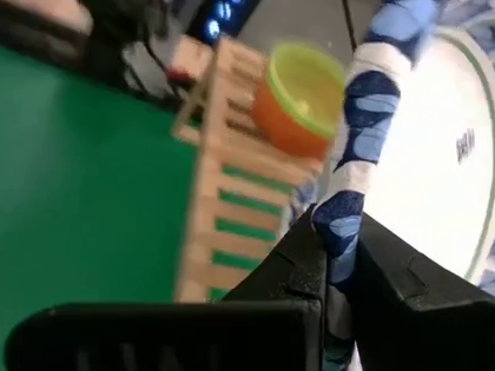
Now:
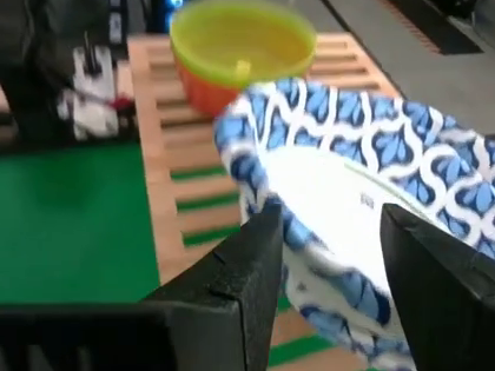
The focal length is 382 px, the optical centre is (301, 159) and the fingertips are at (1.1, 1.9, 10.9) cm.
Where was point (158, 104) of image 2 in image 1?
[228, 104]
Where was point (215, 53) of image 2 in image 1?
[291, 87]
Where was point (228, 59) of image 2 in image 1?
[297, 96]
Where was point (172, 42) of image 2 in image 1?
[269, 67]
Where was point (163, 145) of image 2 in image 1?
[222, 139]
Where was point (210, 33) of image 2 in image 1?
[295, 71]
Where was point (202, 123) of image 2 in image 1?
[255, 135]
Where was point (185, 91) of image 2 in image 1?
[254, 104]
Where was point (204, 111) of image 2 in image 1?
[259, 125]
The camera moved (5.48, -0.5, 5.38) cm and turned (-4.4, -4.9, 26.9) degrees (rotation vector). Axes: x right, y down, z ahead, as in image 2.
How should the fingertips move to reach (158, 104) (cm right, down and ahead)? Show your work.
Same point in image 1: (228, 104)
Lens distortion: small
Without the rotation = (228, 104) rotated by (4.4, 4.9, -26.9) degrees = (236, 107)
Parallax in x = 236 - 158 = 78 px
Pixels from centre = 236 - 301 = -65 px
Depth = (focal length * move right - pixels from centre * move ahead) / parallax = (382 * 5.48 - (-65) * 5.38) / 78 = (2093.36 - (-349.7)) / 78 = 2443.06 / 78 = 31.3 cm
Right of the camera = (x - centre x) * depth / focal length = (158 - 301) * 31.3 / 382 = -11.7 cm
Down from the camera = (y - centre y) * depth / focal length = (104 - 159) * 31.3 / 382 = -4.5 cm
From the fingertips = (right, down, depth) - fingertips = (-11.7, -4.5, 31.3) - (1.1, 1.9, 10.9) = (-12.8, -6.4, 20.4) cm
Would the fingertips close on that exact spot? no
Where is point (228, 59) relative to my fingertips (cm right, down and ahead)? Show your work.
Same point in image 1: (297, 96)
Lens distortion: small
Without the rotation = (297, 96) rotated by (4.4, 4.9, -26.9) degrees = (293, 68)
Parallax in x = 293 - 228 = 65 px
Pixels from centre = 293 - 301 = -8 px
Depth = (focal length * move right - pixels from centre * move ahead) / parallax = (382 * 5.48 - (-8) * 5.38) / 65 = (2093.36 - (-43.04)) / 65 = 2136.4 / 65 = 32.9 cm
Right of the camera = (x - centre x) * depth / focal length = (228 - 301) * 32.9 / 382 = -6.3 cm
Down from the camera = (y - centre y) * depth / focal length = (59 - 159) * 32.9 / 382 = -8.6 cm
From the fingertips = (right, down, depth) - fingertips = (-6.3, -8.6, 32.9) - (1.1, 1.9, 10.9) = (-7.4, -10.5, 22.0) cm
Would the fingertips close on that exact spot? no
